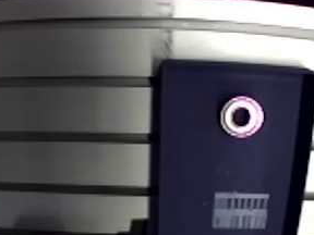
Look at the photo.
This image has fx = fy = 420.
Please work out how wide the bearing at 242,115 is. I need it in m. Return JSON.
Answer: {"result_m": 0.035}
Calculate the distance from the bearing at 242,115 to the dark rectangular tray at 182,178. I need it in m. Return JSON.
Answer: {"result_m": 0.077}
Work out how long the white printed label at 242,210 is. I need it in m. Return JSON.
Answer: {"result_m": 0.051}
